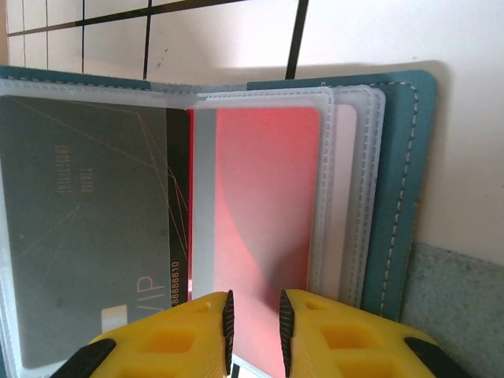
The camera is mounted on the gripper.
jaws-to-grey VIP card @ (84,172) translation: Left 5.5 cm, up 3.4 cm and forward 2.3 cm.
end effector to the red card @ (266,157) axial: 2.5 cm.
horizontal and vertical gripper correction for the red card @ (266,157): Right 0.3 cm and up 3.8 cm.
